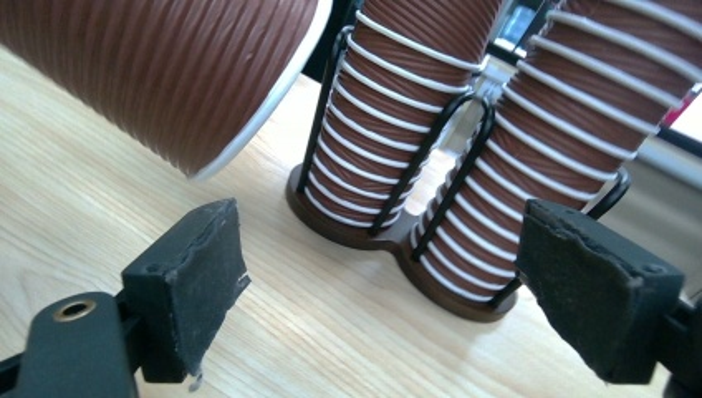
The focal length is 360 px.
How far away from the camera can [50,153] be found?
0.229 m

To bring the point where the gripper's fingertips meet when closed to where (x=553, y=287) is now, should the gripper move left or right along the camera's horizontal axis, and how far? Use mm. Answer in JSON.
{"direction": "right", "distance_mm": 38}

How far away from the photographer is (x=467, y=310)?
250 mm

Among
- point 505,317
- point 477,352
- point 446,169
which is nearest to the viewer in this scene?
point 477,352

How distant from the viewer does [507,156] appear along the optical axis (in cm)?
21.4

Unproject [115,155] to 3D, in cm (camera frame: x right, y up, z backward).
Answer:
(-16.5, 3.0, -25.1)

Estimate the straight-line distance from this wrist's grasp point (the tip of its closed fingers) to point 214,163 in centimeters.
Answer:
5.8

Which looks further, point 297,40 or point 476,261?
point 476,261

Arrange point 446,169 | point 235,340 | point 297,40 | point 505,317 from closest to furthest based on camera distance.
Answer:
point 297,40 < point 235,340 < point 505,317 < point 446,169

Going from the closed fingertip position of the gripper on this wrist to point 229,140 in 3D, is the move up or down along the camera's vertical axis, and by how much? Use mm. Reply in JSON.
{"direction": "up", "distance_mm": 25}

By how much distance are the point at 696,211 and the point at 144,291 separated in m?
1.948

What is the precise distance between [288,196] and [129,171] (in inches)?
4.36

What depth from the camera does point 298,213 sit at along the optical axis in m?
0.273

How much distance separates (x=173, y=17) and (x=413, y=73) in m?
0.141

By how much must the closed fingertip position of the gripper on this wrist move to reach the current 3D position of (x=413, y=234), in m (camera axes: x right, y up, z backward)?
(0.041, -0.022, -0.171)

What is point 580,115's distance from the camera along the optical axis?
0.190 m

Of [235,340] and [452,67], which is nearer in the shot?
[235,340]

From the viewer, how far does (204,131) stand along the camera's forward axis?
11.4 centimetres

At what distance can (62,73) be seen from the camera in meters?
0.113

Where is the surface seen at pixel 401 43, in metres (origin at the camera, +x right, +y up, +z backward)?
(0.029, 0.088, -0.204)

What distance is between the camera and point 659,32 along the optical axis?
0.166 m

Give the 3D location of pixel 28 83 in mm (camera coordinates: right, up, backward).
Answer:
(-250, 89, -279)

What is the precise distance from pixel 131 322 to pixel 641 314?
89 millimetres

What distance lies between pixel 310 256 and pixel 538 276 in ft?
0.573

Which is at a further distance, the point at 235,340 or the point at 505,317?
the point at 505,317

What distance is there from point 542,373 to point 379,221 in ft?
0.491

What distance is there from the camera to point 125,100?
0.369ft
